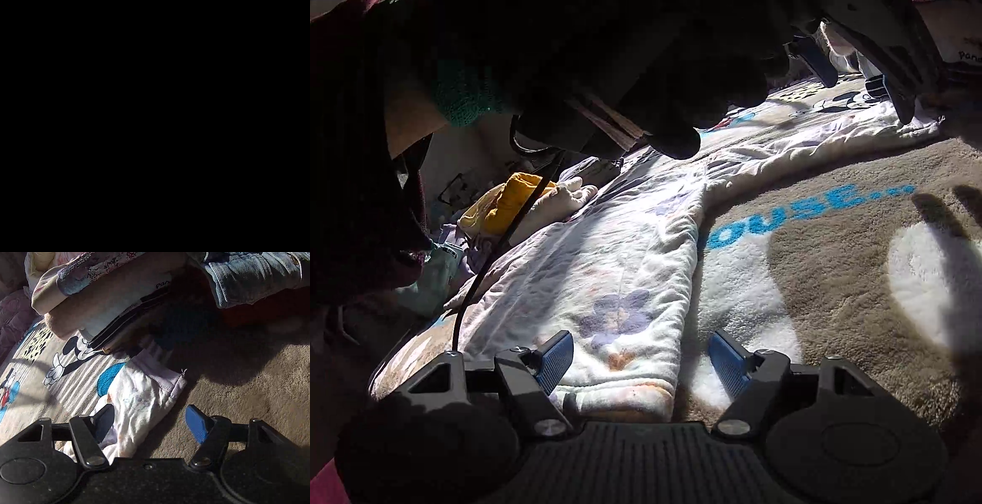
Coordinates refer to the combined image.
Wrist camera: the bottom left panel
**Question:** Need depth of point <236, 252> from the camera. (in centimeters) Round it.
**Answer:** Roughly 16cm

**Question:** Which is nearer to us in this shot, point <167, 348> or point <283, 383>?
**Answer:** Point <283, 383>

**Question:** I'd like to know which is nearer the camera: point <215, 343> or the beige cartoon-mouse rug at <257, 385>.
**Answer:** The beige cartoon-mouse rug at <257, 385>

**Question:** In this picture, how far from the camera is point <283, 275> (centimeters)? Round it.
**Answer:** Roughly 14cm

**Question:** Please estimate how far point <74, 439> lies from the beige cartoon-mouse rug at <257, 385>. (in centimeters) Round it.
**Answer:** Roughly 18cm

